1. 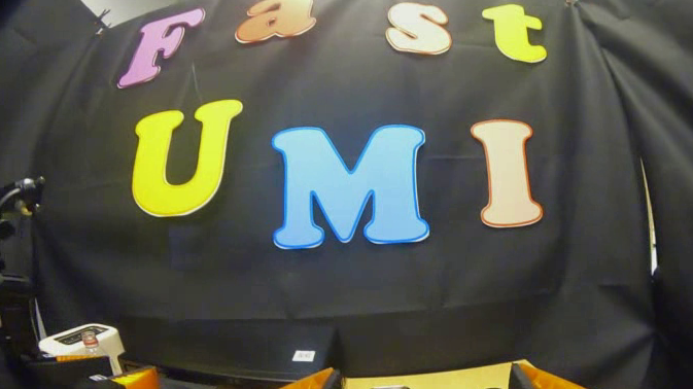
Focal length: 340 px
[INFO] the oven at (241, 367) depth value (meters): 0.354
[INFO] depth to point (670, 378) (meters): 0.383
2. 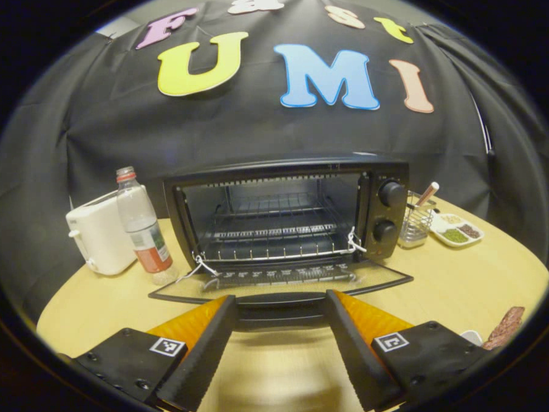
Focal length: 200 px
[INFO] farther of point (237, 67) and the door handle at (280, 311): point (237, 67)
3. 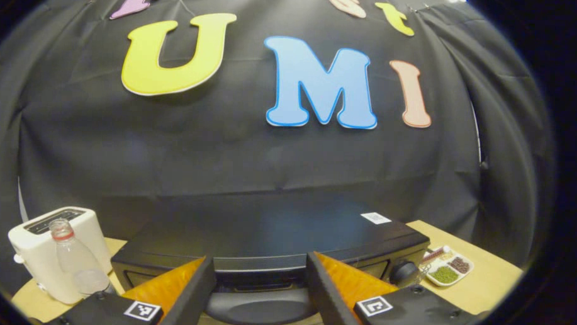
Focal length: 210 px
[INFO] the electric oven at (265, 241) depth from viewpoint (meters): 0.196
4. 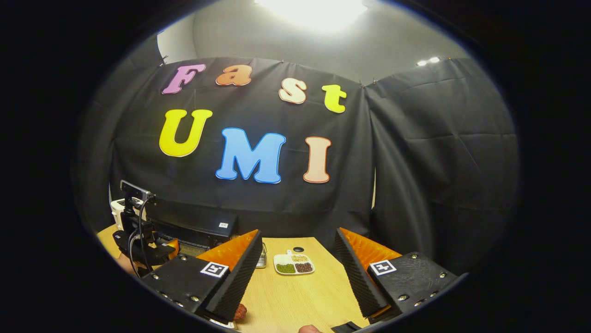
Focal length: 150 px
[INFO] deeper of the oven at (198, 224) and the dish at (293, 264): dish
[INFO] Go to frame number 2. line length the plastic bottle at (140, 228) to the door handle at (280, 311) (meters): 0.254
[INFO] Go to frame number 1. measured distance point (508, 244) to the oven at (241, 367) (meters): 0.591
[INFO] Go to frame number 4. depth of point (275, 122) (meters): 0.743
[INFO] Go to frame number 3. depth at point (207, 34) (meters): 0.435
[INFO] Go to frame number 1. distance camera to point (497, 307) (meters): 0.626
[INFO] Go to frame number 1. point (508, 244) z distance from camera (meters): 0.650
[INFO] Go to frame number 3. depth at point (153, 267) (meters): 0.121
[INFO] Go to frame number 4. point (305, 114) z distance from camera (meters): 0.796
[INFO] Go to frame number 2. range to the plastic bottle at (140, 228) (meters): 0.255
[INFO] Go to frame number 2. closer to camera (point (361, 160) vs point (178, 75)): point (361, 160)
